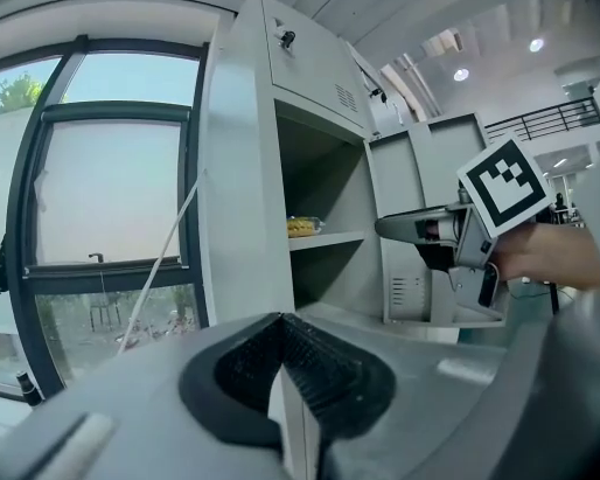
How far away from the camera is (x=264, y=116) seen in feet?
0.657

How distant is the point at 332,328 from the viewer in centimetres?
8.8

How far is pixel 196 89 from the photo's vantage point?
69.6 centimetres

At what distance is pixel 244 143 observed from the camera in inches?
9.08

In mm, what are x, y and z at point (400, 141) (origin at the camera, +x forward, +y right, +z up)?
(325, 222, 205)

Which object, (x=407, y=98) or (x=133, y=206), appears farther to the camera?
(x=407, y=98)

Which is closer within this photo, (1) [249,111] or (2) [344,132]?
(1) [249,111]

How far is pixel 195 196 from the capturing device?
710 millimetres

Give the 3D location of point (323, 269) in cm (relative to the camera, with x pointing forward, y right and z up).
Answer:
(53.9, 7.4, -9.0)

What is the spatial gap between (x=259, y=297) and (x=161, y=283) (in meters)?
0.677

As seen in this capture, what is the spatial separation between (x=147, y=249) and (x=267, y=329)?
85.2 cm

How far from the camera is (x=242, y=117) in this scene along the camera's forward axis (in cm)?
23.2

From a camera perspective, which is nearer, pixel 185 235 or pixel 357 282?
pixel 357 282

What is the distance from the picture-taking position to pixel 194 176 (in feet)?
2.337

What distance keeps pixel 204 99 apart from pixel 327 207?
79.3 cm

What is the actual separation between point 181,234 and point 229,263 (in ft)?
1.792

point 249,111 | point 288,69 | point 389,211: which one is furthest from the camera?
point 389,211

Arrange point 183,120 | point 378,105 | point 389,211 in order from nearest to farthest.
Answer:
point 389,211 → point 378,105 → point 183,120

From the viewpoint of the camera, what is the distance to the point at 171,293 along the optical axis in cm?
70.4

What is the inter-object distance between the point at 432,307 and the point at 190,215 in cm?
88.7

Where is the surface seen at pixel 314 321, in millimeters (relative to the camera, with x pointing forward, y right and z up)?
(97, 9, -47)

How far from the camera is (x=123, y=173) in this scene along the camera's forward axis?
54.9cm

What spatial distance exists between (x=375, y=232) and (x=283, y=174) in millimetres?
376
